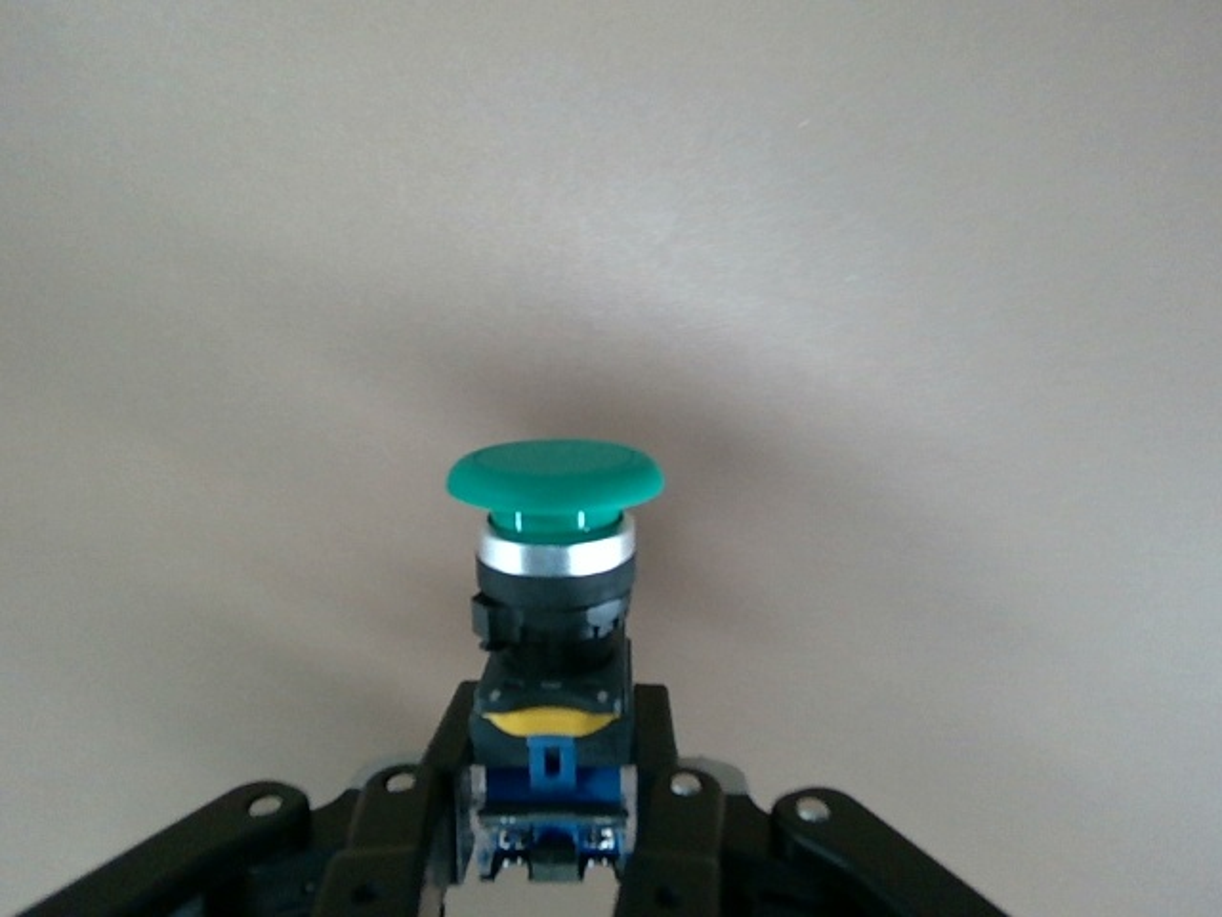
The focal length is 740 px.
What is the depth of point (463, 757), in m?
0.129
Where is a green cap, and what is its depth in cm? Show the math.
Location: (548, 491)
Endpoints: (449, 491), (659, 491)
Size in the image = 659 - 449 = 210 px
Actual size ≈ 3.6 cm
Distance from the camera = focal length * actual size / size in the image = 740 * 3.6 / 210 = 12.7 cm
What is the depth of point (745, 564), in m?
0.271
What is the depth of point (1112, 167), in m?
0.239
